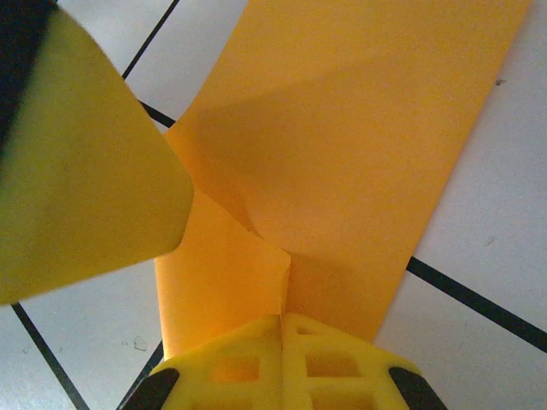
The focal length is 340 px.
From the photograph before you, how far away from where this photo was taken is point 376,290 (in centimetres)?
9.1

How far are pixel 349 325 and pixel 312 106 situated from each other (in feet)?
0.233

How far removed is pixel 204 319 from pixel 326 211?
5.1 cm

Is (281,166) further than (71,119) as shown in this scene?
Yes

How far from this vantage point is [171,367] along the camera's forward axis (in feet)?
0.212

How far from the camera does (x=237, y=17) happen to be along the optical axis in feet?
0.466

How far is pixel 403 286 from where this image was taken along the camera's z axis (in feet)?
0.292

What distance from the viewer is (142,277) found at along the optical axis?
0.122 m

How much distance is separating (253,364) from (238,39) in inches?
4.81

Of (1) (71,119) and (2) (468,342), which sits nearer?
(1) (71,119)

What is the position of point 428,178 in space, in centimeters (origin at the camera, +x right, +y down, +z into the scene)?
(4.3, -0.9, 9.4)

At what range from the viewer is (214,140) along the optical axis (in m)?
0.127

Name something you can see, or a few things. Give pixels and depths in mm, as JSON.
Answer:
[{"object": "paper", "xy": [358, 153], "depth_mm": 104}]

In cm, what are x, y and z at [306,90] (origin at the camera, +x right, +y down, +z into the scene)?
(1.2, -4.1, 11.7)

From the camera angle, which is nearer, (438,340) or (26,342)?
(438,340)

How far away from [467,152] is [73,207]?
95mm

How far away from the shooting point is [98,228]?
0.155ft

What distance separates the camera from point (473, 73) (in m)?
0.097
